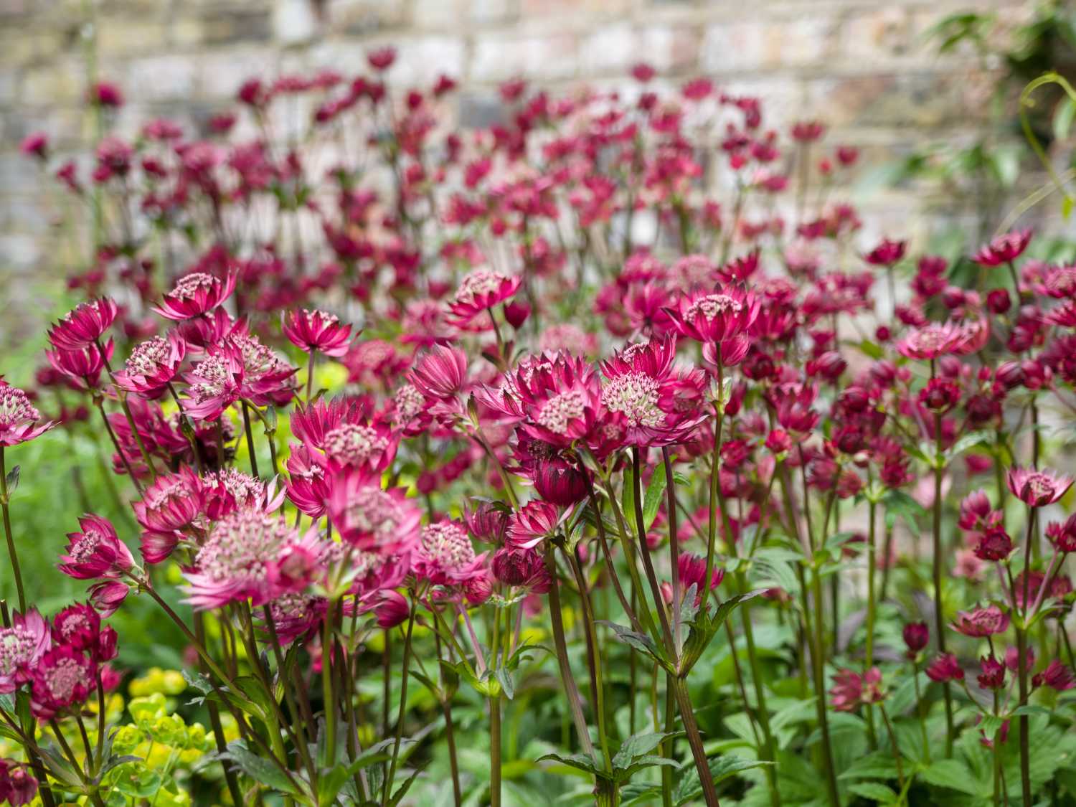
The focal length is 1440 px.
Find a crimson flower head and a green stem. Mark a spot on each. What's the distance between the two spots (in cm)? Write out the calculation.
Crimson flower head: at (245, 559), depth ≈ 37.4 cm
Green stem: at (563, 654), depth ≈ 44.1 cm
Offset in the image plane ≈ 9.2 cm
Depth offset = 44.1 − 37.4 = 6.7 cm
Distance = √(offset in the image plane² + depth offset²) = √(9.2² + 6.7²) = 11.4 cm
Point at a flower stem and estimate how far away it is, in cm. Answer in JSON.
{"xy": [937, 572], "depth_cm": 55.9}
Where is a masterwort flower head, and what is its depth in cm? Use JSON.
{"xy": [196, 295], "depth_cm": 45.3}
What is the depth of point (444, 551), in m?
0.42
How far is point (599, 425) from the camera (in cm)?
39.9
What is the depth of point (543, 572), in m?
0.44
